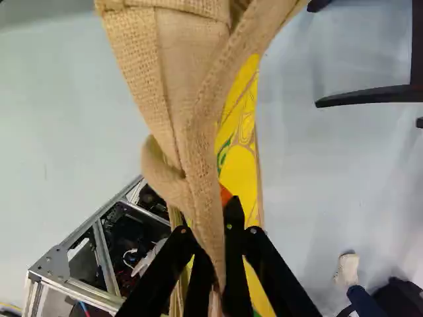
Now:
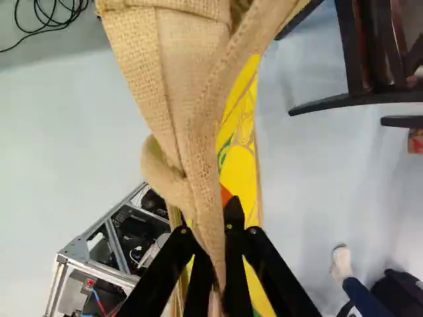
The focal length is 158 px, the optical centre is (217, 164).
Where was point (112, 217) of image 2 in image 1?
[102, 218]
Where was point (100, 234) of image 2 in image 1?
[87, 240]
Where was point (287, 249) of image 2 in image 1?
[292, 251]
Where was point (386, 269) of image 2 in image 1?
[390, 277]
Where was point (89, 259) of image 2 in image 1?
[69, 277]
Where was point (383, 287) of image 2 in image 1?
[385, 294]
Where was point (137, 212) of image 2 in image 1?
[133, 211]
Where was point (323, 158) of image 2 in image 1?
[346, 159]
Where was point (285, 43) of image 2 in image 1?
[321, 16]
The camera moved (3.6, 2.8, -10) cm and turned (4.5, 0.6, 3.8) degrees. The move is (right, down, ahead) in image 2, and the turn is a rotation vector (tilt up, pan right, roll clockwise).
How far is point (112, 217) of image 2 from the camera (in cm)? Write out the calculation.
Same point in image 1: (102, 218)
Lens distortion: small
With the camera's turn undone = (102, 218) rotated by (-4.5, -0.6, -3.8) degrees = (100, 241)
Shift in y = 241 − 217 = 24 px
Pixels from centre = 241 − 164 = 77 px
Depth = (focal length × move down − pixels from centre × move ahead) / shift = (158 × 2.8 − 77 × (-10)) / 24 = (442.4 − (-770)) / 24 = 1212.4 / 24 = 50.5 cm
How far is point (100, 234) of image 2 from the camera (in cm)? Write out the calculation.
Same point in image 1: (87, 240)
Lens distortion: small
With the camera's turn undone = (87, 240) rotated by (-4.5, -0.6, -3.8) degrees = (84, 266)
Shift in y = 266 − 234 = 32 px
Pixels from centre = 266 − 164 = 102 px
Depth = (focal length × move down − pixels from centre × move ahead) / shift = (158 × 2.8 − 102 × (-10)) / 32 = (442.4 − (-1020)) / 32 = 1462.4 / 32 = 45.7 cm
